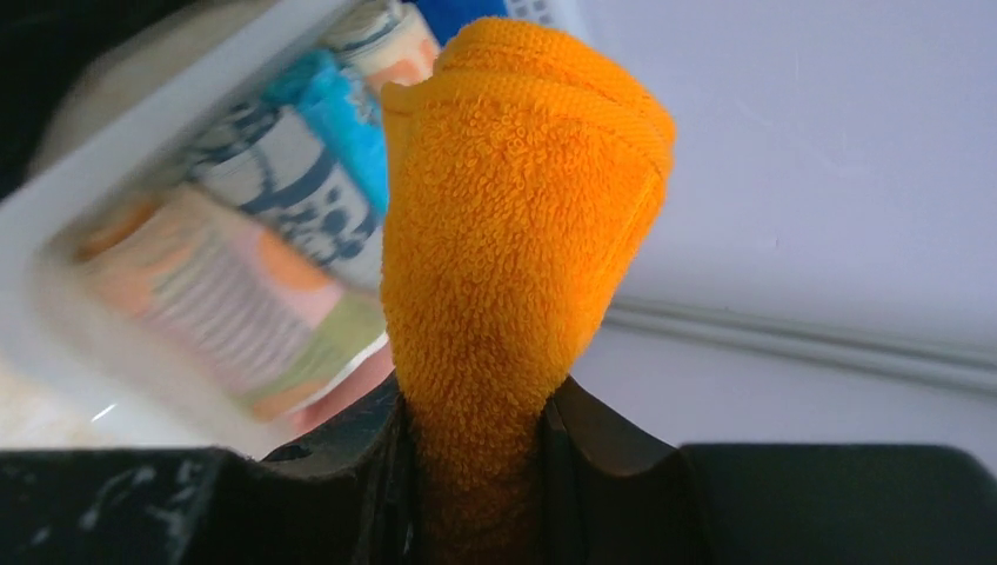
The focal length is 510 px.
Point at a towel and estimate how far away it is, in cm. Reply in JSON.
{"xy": [188, 267], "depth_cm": 21.4}
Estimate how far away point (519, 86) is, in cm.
8.9
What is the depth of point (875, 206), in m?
0.34
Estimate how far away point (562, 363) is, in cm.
9.8
